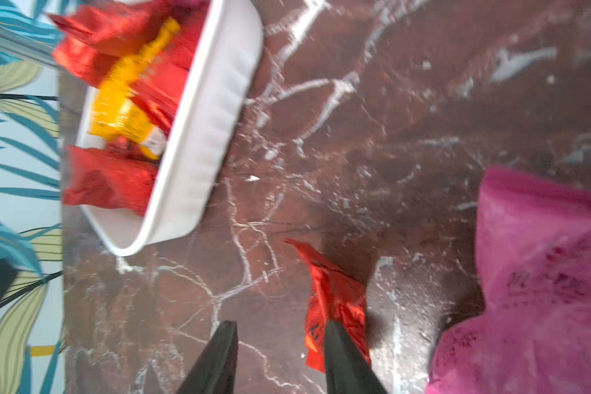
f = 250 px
How much do the fingers need to go left or right to get in line with the pink tea bag @ [549, 299]? Answer in meters. Tell me briefly.
Roughly 0.098 m to the right for the pink tea bag @ [549, 299].

Should the TCP slide left or right to align with the red tea bag @ [336, 299]? Tell me briefly.
The red tea bag @ [336, 299]? right.

How much reach is still needed along the approach axis to get level with the red tea bag @ [336, 299]? Answer in meters. Tell me briefly.
0.039 m ahead.

